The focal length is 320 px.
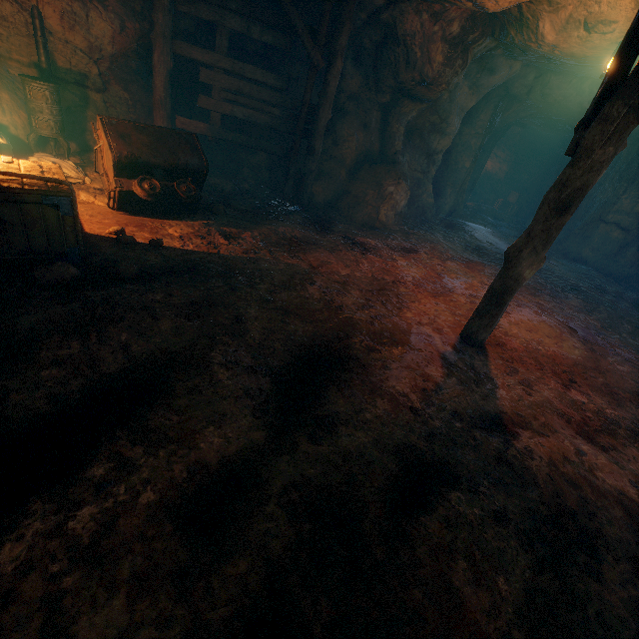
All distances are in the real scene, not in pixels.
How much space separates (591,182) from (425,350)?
2.59 metres

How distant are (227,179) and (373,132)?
15.5 feet

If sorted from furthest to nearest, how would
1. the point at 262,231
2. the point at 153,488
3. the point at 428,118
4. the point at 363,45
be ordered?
1. the point at 428,118
2. the point at 363,45
3. the point at 262,231
4. the point at 153,488

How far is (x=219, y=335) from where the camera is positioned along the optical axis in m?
3.26

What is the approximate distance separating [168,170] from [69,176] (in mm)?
1720

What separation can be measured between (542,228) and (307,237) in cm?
402

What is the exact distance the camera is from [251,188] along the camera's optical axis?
8.33 m

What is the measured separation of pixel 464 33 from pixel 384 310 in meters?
7.12

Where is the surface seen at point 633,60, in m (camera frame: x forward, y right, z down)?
(3.42, 3.36, -2.77)

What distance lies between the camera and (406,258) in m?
7.14

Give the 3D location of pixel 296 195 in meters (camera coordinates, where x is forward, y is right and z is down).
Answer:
(8.66, -0.64, -3.37)

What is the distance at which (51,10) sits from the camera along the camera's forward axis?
5695 mm

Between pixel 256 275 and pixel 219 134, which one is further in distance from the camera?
pixel 219 134

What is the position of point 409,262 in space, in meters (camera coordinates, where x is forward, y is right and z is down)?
(6.96, 1.97, -1.25)

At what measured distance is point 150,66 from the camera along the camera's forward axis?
297 inches

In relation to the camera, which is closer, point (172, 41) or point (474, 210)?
point (172, 41)

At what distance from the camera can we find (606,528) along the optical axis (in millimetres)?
2580

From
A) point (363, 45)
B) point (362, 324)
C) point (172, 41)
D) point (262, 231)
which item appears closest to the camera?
point (362, 324)

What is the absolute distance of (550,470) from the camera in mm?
2971

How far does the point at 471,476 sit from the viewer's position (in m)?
2.66

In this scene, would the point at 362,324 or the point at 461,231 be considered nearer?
the point at 362,324

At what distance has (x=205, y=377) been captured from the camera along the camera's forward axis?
9.06 feet

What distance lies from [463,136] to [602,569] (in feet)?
44.6
